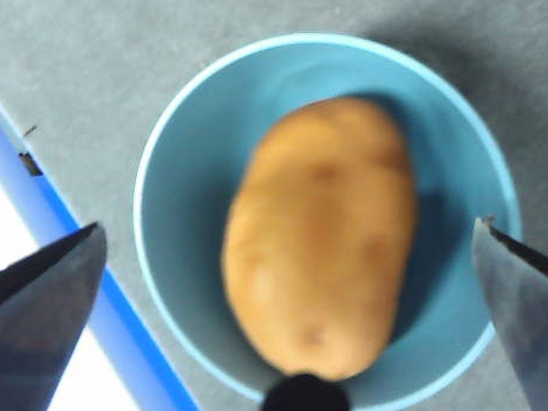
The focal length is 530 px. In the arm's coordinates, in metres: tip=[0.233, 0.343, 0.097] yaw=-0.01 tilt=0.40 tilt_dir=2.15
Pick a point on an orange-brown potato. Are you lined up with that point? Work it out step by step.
Orange-brown potato: pixel (320, 232)
Going straight down, the gripper lands at: (312, 220)
Offset right in the image ~ 0.002 m
Offset up in the image ~ -0.003 m
Image right, in the arm's axes = (cos(yaw), sin(yaw)) = (cos(-0.01), sin(-0.01)) = (1.000, -0.010)
Image up, in the arm's axes = (-sin(yaw), cos(yaw)) = (0.010, 1.000)
Move = offset right * image right + offset up * image up = 0.002 * (1.000, -0.010) + (-0.003) * (0.010, 1.000) = (0.002, -0.003) m
Goal = tip + move = (0.233, 0.343) + (0.002, -0.003) = (0.235, 0.340) m
Distance to move = sqrt(0.002**2 + (-0.003)**2) = 0.004 m
Lined up (within 0.02 m)? 0.004 < 0.02, so yes
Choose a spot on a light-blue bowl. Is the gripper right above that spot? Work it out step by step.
Light-blue bowl: pixel (189, 204)
Going straight down, the gripper lands at: (312, 220)
Offset right in the image ~ -0.052 m
Offset up in the image ~ -0.004 m
Image right, in the arm's axes = (cos(yaw), sin(yaw)) = (cos(-0.01), sin(-0.01)) = (1.000, -0.010)
Image up, in the arm's axes = (-sin(yaw), cos(yaw)) = (0.010, 1.000)
Move = offset right * image right + offset up * image up = -0.052 * (1.000, -0.010) + (-0.004) * (0.010, 1.000) = (-0.052, -0.003) m
Goal = tip + move = (0.233, 0.343) + (-0.052, -0.003) = (0.181, 0.340) m
Distance to move = sqrt((-0.052)**2 + (-0.003)**2) = 0.052 m
Lined up (within 0.02 m)? 0.052 >= 0.02, so no
